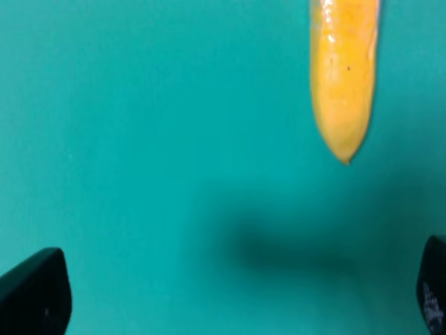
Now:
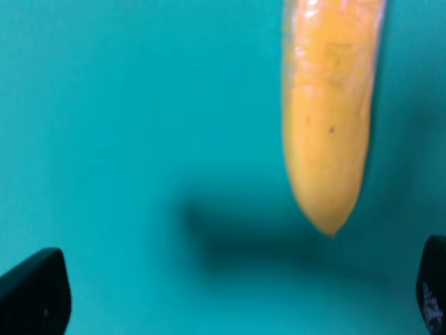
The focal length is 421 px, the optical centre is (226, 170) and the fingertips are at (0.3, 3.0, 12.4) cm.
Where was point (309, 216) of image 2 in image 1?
[330, 141]
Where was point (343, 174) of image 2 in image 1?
[357, 103]
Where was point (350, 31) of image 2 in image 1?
out of view
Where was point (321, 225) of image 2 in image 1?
[339, 151]
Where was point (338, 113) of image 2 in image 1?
[353, 55]
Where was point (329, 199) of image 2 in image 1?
[346, 124]
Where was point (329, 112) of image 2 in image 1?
[347, 55]
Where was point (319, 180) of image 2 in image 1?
[339, 108]
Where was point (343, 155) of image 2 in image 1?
[356, 88]
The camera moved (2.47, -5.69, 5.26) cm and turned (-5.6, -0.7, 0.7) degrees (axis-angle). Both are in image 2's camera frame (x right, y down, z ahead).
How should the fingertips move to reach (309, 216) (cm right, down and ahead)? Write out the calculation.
Same point in image 1: (330, 141)
Lens distortion: small
Corrected for the turn = (330, 141) rotated by (5.6, 0.7, -0.7) degrees = (336, 98)
Disparity in y = 98 - 216 = -118 px
Pixels from centre = 98 - 170 = -72 px
Depth = (focal length × move down - pixels from centre × move ahead) / disparity = (421 × (-5.69) - (-72) × 5.26) / (-118) = (-2395.49 - (-378.72)) / (-118) = -2016.77 / (-118) = 17.1 cm
Right of the camera = (x - centre x) × depth / focal length = (309 - 226) × 17.1 / 421 = 3.4 cm
Down from the camera = (y - centre y) × depth / focal length = (216 - 170) × 17.1 / 421 = 1.9 cm
From the fingertips = (right, down, depth) - fingertips = (3.4, 1.9, 17.1) - (0.3, 3.0, 12.4) = (3.1, -1.1, 4.7) cm
Between the fingers? no
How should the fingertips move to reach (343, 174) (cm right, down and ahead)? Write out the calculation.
Same point in image 1: (357, 103)
Lens distortion: small
Corrected for the turn = (357, 103) rotated by (5.6, 0.7, -0.7) degrees = (364, 58)
Disparity in y = 58 - 174 = -116 px
Pixels from centre = 58 - 170 = -112 px
Depth = (focal length × move down - pixels from centre × move ahead) / disparity = (421 × (-5.69) - (-112) × 5.26) / (-116) = (-2395.49 - (-589.12)) / (-116) = -1806.37 / (-116) = 15.6 cm
Right of the camera = (x - centre x) × depth / focal length = (343 - 226) × 15.6 / 421 = 4.3 cm
Down from the camera = (y - centre y) × depth / focal length = (174 - 170) × 15.6 / 421 = 0.1 cm
From the fingertips = (right, down, depth) - fingertips = (4.3, 0.1, 15.6) - (0.3, 3.0, 12.4) = (4.0, -2.9, 3.2) cm
Between the fingers? no
